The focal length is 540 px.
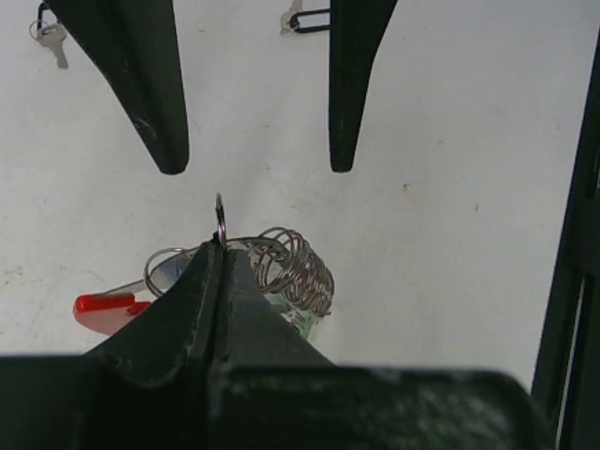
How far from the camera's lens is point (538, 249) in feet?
1.261

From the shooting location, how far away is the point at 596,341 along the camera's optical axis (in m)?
0.360

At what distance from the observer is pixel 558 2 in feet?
1.546

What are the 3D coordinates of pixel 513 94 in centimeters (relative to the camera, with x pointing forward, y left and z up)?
(43.4, -16.5, 10.2)

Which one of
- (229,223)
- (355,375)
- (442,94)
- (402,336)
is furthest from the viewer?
(442,94)

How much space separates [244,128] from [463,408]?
39.9 centimetres

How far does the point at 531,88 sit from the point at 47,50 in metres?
0.408

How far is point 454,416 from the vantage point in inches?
1.30

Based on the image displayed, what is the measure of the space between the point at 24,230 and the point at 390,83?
1.004 feet

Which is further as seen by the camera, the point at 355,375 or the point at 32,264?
the point at 32,264

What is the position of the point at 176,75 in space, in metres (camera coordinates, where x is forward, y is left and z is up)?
(0.151, 0.035, 0.043)

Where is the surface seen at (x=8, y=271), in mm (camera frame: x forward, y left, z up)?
(372, 210, -34)

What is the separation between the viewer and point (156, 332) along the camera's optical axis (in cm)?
8.6

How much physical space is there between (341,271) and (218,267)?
0.257 metres

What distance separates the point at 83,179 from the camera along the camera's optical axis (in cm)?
40.2

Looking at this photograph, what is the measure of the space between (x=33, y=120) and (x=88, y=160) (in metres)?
0.067

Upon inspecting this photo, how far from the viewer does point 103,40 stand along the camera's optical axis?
114mm

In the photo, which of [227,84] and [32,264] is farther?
[227,84]

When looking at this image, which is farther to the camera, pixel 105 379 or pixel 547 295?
pixel 547 295

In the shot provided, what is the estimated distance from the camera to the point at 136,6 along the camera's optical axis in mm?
121

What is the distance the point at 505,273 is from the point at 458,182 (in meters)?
0.071

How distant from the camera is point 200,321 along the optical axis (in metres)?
0.091

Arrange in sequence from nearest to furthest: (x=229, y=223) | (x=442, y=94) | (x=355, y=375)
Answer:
1. (x=355, y=375)
2. (x=229, y=223)
3. (x=442, y=94)
